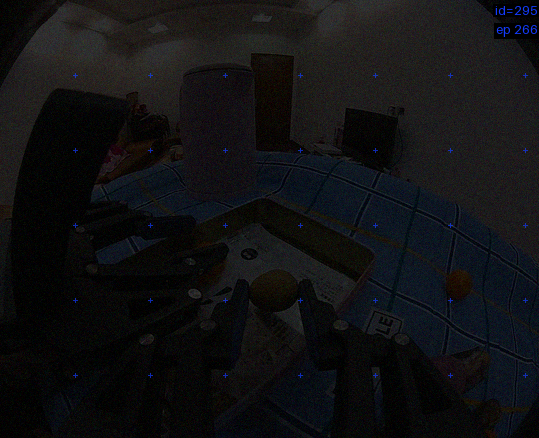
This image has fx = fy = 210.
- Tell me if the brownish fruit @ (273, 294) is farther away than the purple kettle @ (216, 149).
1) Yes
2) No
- 2) No
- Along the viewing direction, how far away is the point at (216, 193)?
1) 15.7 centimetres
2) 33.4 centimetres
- 2) 33.4 centimetres
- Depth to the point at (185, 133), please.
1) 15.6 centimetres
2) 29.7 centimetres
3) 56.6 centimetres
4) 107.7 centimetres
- 2) 29.7 centimetres
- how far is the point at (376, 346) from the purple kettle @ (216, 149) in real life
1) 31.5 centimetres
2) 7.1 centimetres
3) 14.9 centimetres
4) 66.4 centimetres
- 1) 31.5 centimetres
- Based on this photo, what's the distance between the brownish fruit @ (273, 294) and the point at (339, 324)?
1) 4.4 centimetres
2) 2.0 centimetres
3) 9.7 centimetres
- 1) 4.4 centimetres
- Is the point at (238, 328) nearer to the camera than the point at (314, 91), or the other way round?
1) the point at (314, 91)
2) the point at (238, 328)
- 2) the point at (238, 328)
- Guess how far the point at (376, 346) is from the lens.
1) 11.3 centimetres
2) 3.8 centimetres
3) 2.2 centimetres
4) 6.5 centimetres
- 4) 6.5 centimetres
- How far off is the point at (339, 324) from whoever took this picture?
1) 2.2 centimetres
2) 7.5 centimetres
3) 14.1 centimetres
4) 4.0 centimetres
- 2) 7.5 centimetres
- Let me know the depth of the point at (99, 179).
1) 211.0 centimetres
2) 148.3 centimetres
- 2) 148.3 centimetres
